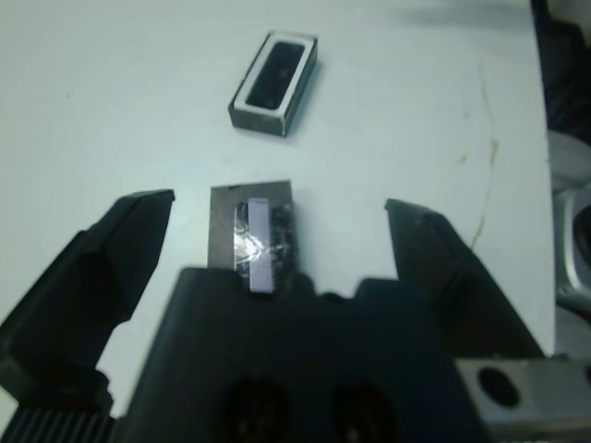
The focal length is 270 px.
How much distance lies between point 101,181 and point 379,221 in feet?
0.708

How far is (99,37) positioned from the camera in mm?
304

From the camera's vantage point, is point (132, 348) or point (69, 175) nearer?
point (132, 348)

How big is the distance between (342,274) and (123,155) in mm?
200

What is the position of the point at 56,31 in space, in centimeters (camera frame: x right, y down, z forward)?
(-26.8, -23.1, 31.8)

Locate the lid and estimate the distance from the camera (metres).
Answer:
[254,240], 0.157 metres

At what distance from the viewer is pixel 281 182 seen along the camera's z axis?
0.176 metres

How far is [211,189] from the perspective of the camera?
0.176 m

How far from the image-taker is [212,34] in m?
0.292

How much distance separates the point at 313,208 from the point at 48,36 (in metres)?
0.388

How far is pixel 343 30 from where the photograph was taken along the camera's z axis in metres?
0.279

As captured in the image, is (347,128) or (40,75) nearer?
(347,128)

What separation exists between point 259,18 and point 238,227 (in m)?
0.265

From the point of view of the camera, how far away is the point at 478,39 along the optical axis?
0.856ft

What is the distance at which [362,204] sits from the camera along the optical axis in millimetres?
193

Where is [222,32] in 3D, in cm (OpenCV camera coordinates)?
(-6.1, -20.4, 29.2)

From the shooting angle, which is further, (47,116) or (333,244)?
(47,116)

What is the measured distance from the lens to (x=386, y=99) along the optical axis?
0.235 meters
